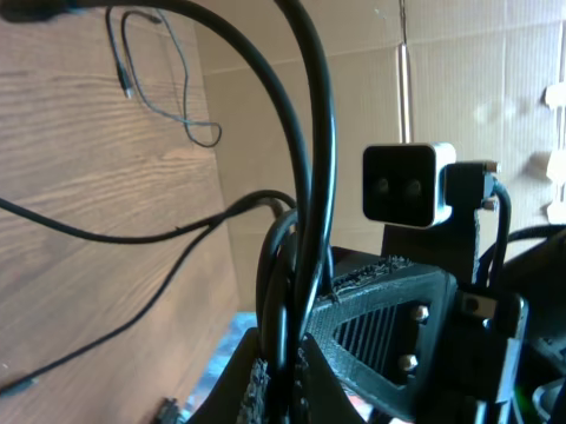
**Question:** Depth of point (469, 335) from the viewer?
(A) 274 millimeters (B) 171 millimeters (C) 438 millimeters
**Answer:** (B)

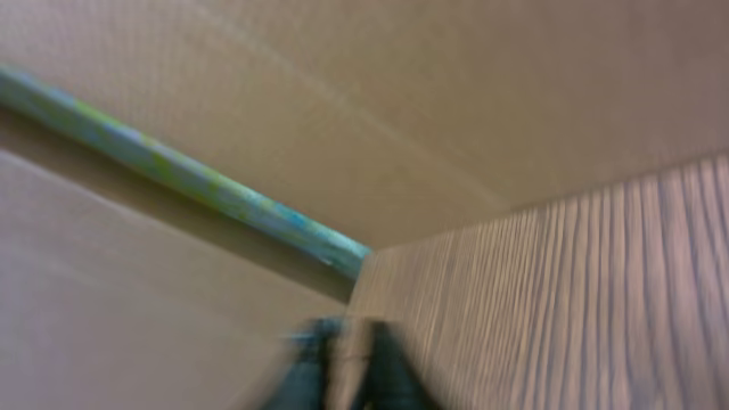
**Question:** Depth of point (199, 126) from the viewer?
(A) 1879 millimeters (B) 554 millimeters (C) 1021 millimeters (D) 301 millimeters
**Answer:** (D)

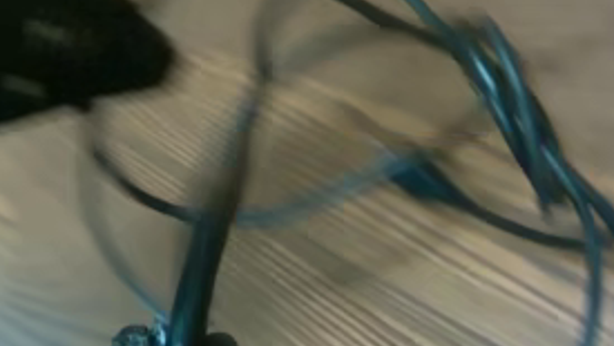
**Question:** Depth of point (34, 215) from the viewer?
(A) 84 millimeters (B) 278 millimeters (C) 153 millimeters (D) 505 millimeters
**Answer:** (D)

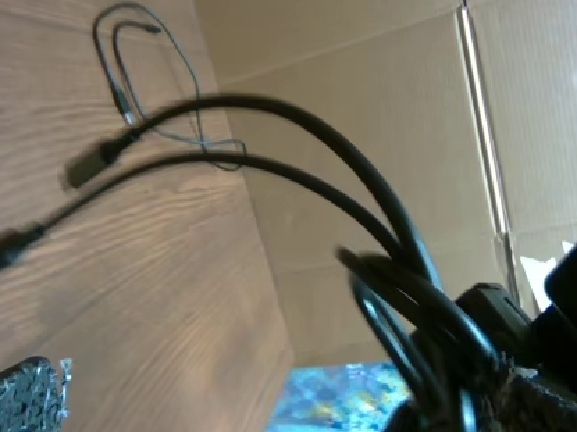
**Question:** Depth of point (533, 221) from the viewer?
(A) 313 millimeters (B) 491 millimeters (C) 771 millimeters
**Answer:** (C)

